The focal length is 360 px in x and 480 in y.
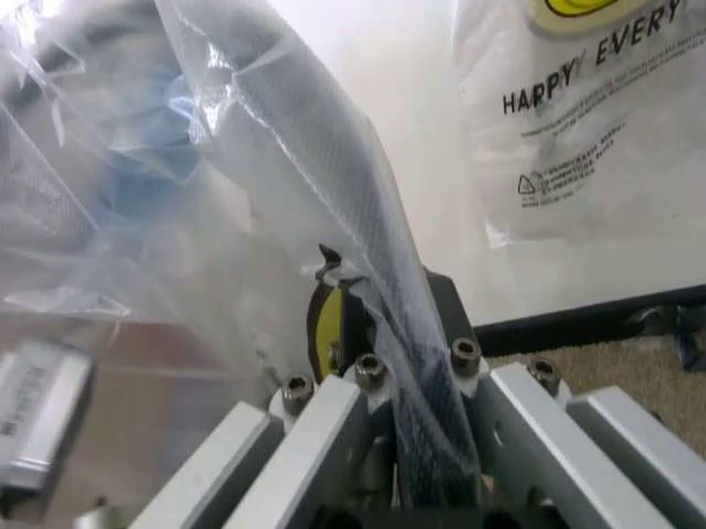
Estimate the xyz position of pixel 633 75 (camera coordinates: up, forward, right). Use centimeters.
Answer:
(12.9, 31.8, 25.6)

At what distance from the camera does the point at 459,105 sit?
402mm

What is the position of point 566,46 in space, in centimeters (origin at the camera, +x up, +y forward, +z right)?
(14.3, 30.8, 18.8)

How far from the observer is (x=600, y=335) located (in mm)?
484

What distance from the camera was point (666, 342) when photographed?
441 mm

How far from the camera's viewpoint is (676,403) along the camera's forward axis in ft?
1.323

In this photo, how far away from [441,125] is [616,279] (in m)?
0.279

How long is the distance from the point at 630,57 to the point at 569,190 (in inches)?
3.74

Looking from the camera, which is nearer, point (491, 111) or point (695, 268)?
point (491, 111)

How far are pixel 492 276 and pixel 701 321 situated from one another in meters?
0.235

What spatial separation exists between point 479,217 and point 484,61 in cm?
16.3

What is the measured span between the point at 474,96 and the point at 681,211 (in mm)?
256

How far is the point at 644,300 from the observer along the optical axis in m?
0.455

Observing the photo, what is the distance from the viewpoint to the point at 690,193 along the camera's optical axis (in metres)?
0.384

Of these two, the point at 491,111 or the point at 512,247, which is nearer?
the point at 491,111

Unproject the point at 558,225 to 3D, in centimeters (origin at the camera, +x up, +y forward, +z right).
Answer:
(3.3, 38.3, 22.5)

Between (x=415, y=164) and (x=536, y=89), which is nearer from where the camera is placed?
(x=536, y=89)

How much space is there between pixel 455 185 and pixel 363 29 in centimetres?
18.0

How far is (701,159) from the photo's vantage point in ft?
1.184

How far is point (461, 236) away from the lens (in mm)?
493

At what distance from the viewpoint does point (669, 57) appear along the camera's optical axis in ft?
1.021
